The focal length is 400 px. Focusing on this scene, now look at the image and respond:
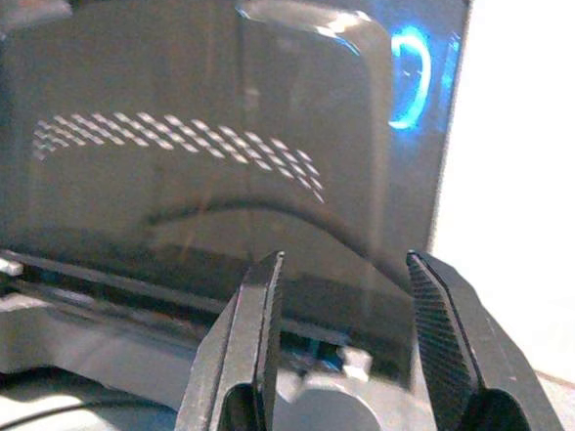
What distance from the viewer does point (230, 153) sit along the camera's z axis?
266mm

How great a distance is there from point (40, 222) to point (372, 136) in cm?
29.1

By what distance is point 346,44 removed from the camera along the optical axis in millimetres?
227

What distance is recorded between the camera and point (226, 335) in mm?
78

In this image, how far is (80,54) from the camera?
290 millimetres

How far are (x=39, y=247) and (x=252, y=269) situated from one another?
0.327m

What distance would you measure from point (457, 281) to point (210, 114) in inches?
8.47

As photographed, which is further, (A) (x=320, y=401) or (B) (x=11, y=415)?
(B) (x=11, y=415)

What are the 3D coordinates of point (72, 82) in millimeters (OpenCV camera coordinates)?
(-162, -101, 297)

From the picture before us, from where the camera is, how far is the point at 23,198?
1.120ft

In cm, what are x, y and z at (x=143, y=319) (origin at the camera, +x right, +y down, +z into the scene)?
(-11.3, 8.1, 31.3)

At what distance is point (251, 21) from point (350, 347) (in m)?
0.218

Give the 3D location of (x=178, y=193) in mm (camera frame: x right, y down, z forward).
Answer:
(-79, -16, 288)

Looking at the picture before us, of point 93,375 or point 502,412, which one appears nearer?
point 502,412

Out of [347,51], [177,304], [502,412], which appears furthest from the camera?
[177,304]

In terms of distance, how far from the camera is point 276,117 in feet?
0.821

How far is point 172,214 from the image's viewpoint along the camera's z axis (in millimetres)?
294

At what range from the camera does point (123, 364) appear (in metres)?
0.312

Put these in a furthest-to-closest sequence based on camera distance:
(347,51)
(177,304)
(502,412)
1. (177,304)
2. (347,51)
3. (502,412)

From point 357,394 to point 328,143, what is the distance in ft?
0.498

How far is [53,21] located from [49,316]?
0.759 feet

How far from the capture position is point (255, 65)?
25.0 centimetres

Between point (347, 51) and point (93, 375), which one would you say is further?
point (93, 375)
